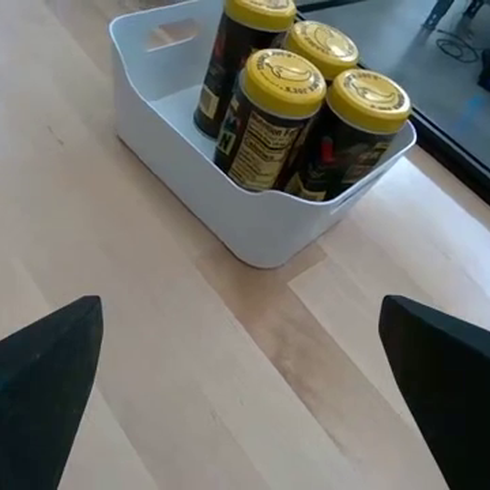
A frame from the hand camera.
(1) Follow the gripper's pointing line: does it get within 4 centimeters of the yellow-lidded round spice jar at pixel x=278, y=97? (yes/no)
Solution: No
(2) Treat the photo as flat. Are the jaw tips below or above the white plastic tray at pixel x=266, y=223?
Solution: The jaw tips appear below the white plastic tray at pixel x=266, y=223 in the photo.
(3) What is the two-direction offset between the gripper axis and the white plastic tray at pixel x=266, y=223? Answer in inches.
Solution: You'd move 1.0 inches to the right and 1.0 inches down.
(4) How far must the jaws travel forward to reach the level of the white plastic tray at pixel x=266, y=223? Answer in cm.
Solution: 15.6 centimeters.
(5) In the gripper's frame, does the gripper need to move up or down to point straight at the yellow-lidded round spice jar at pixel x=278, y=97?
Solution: It's up in the gripper's frame.
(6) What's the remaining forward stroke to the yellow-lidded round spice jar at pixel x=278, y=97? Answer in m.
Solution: It's 0.157 meters.
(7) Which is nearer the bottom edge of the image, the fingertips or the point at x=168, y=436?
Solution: The point at x=168, y=436 is closer to the bottom edge than the fingertips.
